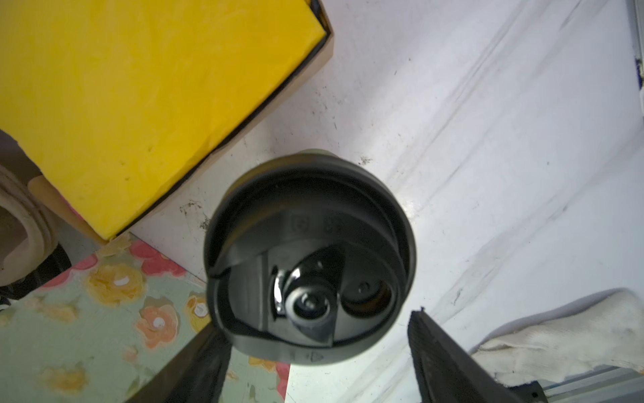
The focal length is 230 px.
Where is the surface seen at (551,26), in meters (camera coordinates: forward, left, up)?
(0.153, -0.159, 0.107)

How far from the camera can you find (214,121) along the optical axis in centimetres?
14.1

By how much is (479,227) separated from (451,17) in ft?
0.528

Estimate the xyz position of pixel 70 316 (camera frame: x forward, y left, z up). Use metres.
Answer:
(0.153, 0.169, -0.078)

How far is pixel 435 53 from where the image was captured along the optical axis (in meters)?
0.161

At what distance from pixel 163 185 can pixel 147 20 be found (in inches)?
3.56

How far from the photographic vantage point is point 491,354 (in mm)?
246

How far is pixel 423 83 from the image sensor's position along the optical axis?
168 mm

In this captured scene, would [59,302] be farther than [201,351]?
Yes

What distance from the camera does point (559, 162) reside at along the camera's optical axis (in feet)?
0.601

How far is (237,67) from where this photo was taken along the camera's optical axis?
0.129m

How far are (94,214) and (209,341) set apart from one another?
0.150 metres

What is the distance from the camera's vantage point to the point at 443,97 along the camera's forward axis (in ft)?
0.561

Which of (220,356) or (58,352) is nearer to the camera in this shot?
(220,356)

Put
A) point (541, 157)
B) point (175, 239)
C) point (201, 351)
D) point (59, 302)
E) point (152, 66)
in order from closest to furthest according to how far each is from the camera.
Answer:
point (201, 351) → point (152, 66) → point (59, 302) → point (541, 157) → point (175, 239)

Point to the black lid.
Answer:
(310, 258)

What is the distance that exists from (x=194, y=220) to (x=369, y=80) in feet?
0.637

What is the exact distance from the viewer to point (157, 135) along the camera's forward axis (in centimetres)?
14.6
